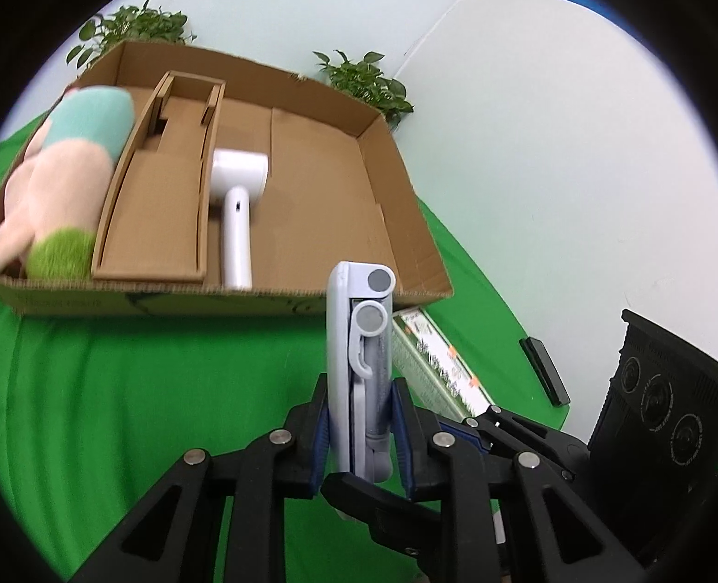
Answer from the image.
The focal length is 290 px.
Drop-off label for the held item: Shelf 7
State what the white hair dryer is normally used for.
It blows warm air to dry wet hair.
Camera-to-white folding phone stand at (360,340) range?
Approximately 103 mm.
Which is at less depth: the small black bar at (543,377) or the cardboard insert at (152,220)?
Closer: the cardboard insert
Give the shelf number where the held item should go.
Shelf 7
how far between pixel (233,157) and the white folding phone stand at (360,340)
About 219 mm.
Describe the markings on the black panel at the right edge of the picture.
Three circular ring outlines
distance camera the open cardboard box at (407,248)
374 mm.
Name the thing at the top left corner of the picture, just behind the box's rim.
A green leafy plant
